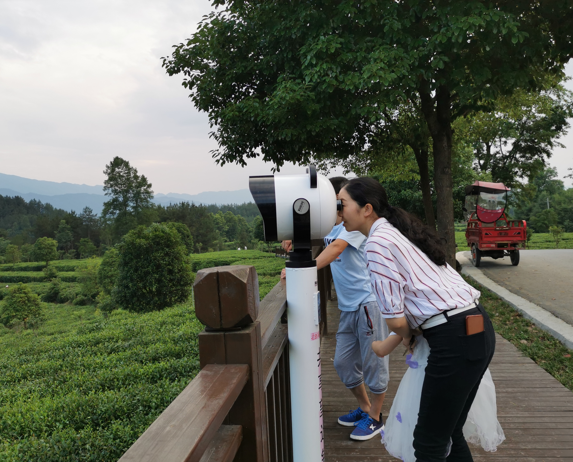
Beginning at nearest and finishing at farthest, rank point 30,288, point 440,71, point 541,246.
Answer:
point 440,71, point 541,246, point 30,288

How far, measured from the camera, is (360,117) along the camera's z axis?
30.7 feet

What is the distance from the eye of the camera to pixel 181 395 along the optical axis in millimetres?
1026

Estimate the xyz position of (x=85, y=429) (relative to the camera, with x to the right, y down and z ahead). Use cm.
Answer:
(-155, 153, 335)

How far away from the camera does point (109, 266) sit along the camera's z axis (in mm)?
38531

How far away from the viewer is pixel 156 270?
18.3 m

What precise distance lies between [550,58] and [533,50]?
3.31 feet

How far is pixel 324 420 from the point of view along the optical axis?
10.6ft

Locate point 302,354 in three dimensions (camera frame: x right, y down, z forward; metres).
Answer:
(0.06, 0.51, 1.79)

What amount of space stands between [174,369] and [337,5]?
6.37m

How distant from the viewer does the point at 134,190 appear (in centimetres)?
6700

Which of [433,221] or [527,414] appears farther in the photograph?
[433,221]

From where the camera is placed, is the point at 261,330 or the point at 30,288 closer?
the point at 261,330

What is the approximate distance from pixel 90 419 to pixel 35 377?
2.54 m

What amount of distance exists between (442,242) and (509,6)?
6.99 metres

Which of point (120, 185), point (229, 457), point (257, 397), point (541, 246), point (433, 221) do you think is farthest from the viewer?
point (120, 185)

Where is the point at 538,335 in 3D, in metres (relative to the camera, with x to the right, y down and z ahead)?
(3.29, 1.36, 5.68)

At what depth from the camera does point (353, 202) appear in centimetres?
211

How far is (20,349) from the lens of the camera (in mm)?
8141

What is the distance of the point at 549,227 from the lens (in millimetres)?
27953

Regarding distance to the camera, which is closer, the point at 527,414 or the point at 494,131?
the point at 527,414

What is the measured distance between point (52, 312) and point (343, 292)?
39715mm

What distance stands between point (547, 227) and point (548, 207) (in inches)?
571
